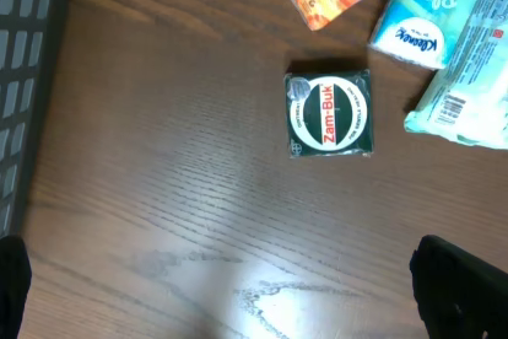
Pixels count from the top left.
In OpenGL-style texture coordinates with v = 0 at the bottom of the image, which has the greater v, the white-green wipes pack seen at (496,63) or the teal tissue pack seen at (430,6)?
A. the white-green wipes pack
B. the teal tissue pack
B. the teal tissue pack
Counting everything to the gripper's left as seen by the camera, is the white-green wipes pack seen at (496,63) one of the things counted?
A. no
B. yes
A. no
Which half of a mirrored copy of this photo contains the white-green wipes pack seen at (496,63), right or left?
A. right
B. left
B. left
